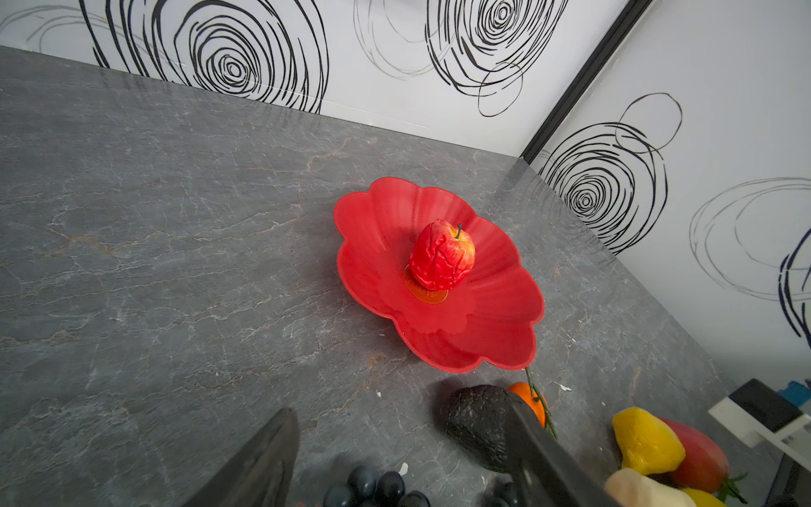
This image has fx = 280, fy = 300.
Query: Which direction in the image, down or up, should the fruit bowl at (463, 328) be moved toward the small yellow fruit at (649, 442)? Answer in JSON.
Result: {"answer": "down"}
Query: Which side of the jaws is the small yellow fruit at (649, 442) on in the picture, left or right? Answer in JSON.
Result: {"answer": "right"}
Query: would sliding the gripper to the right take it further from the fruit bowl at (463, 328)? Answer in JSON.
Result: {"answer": false}
